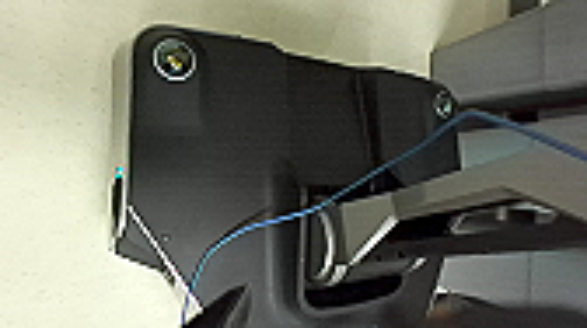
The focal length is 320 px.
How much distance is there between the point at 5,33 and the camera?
56.5cm

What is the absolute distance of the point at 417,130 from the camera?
24.83 inches

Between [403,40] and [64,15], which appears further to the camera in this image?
[403,40]

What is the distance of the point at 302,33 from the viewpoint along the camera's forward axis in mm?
842

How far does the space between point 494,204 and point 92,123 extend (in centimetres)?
67.6

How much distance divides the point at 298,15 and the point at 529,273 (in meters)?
0.886

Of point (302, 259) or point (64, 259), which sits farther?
point (64, 259)

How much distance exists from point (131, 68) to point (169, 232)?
0.213 m

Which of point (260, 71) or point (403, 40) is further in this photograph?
point (403, 40)

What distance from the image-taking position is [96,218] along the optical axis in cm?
62.1

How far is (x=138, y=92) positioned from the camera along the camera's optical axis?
0.402 meters

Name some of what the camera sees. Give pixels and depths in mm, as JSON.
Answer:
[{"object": "pale floor", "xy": [54, 176], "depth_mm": 594}]

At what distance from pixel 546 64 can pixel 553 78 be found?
0.038m

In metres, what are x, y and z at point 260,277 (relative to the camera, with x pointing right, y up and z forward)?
(-0.045, -0.156, 0.437)

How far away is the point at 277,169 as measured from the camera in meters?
0.466

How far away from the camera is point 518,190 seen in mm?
248

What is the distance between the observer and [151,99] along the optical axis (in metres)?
0.409

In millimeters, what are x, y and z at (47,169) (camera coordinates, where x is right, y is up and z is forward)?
(-458, -9, 590)
